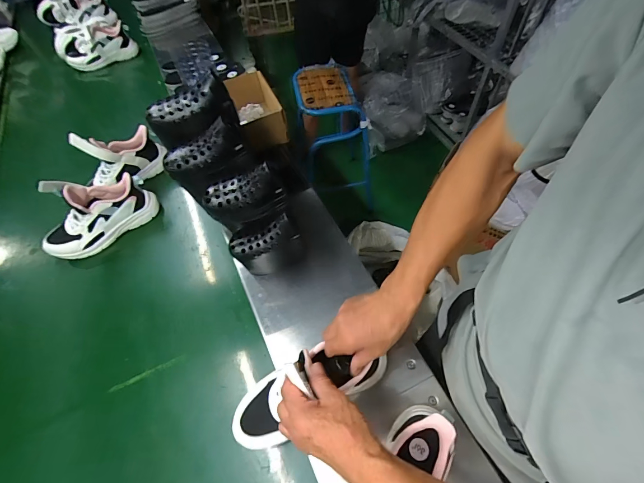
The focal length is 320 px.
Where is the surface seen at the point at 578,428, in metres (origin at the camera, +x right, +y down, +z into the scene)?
(0.180, 0.131, 0.223)

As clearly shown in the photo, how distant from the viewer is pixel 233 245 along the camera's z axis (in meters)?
0.56

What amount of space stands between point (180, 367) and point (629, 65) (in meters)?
0.69

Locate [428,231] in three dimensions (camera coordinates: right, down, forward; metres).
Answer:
(0.130, -0.012, 0.386)

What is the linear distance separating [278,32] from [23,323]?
2143 millimetres

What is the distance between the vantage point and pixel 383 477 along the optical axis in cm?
29.0

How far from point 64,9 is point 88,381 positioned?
1.54m

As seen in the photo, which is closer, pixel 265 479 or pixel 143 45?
pixel 265 479

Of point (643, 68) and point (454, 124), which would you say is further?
point (454, 124)

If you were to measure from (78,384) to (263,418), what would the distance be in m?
0.37

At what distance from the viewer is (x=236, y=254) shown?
55.4 centimetres

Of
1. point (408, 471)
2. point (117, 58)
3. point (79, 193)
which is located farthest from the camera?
point (117, 58)

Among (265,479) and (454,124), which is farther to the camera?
(454,124)

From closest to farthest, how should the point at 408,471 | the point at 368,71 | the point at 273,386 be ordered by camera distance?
1. the point at 408,471
2. the point at 273,386
3. the point at 368,71

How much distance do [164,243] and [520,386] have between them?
0.76 m

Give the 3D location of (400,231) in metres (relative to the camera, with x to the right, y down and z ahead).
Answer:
(0.351, -0.044, 1.429)

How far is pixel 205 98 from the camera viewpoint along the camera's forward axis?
544 millimetres

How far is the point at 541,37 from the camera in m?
0.94

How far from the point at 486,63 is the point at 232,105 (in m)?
1.11

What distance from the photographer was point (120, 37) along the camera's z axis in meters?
1.14

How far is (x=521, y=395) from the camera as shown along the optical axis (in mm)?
265

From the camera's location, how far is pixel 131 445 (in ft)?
1.71

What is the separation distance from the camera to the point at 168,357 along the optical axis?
60.0cm
